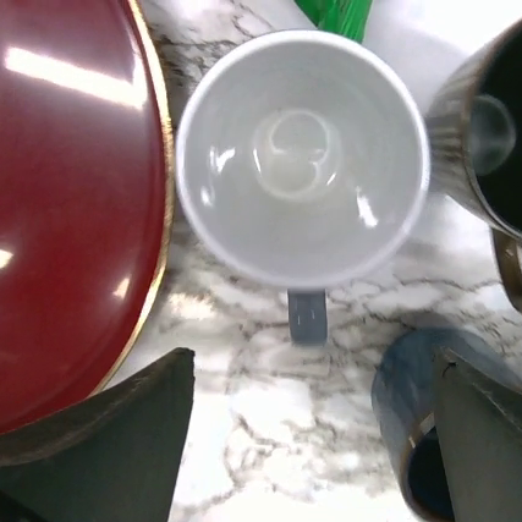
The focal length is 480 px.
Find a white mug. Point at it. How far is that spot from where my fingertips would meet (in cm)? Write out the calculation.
Where the fingertips would meet: pixel (311, 359), depth ≈ 14.9 cm
White mug: pixel (305, 168), depth ≈ 21.1 cm
Ahead = object depth - fingertip depth = 21.1 - 14.9 = 6.2 cm
Right of the fingertips ≈ -0.5 cm
Down from the fingertips ≈ -7.6 cm
Total distance = √(ahead² + right² + down²) = √(6.2² + (-0.5)² + (-7.6)²) = 9.8 cm
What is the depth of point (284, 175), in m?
0.209
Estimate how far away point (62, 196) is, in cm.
20.4
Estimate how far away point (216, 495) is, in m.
0.263
